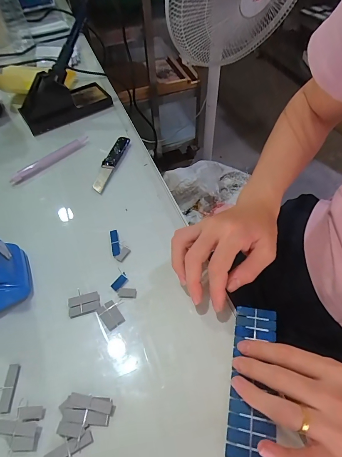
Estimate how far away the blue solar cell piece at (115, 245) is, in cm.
35.0
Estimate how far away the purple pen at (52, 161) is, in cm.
44.4
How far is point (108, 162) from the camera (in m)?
0.42
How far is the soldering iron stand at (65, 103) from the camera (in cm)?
50.8
